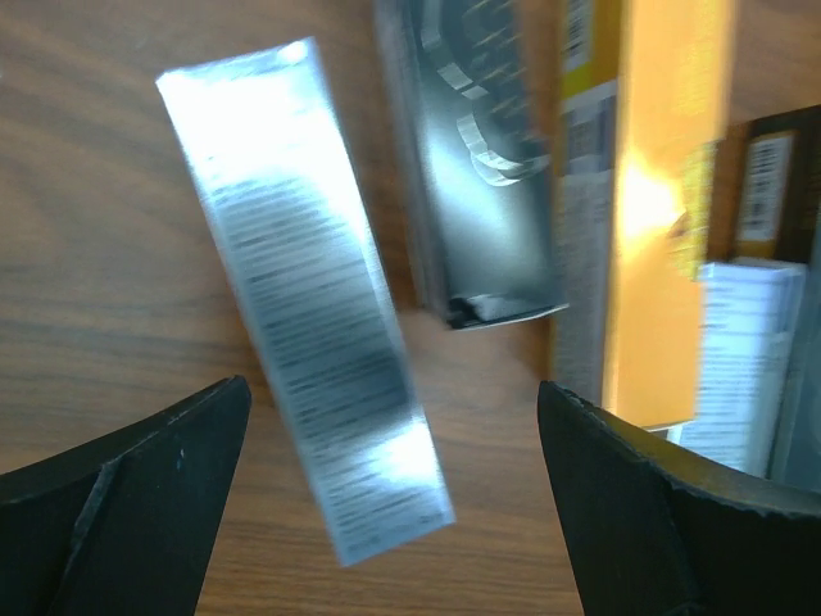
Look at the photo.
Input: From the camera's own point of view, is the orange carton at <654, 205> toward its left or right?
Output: right
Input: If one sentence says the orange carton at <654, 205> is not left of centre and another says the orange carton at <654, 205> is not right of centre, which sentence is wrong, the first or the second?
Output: the second
